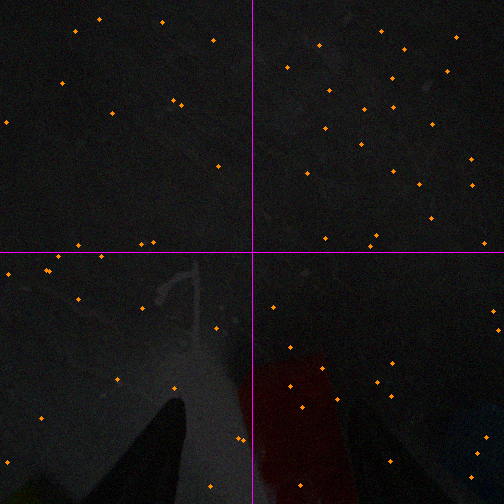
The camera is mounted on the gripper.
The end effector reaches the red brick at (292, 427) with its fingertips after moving 1 centimeter to the right, 0 centimeters down and 0 centimeters back.
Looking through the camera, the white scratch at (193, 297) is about 12 centimeters away.
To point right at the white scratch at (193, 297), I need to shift 3 centimeters to the left and 2 centimeters up.
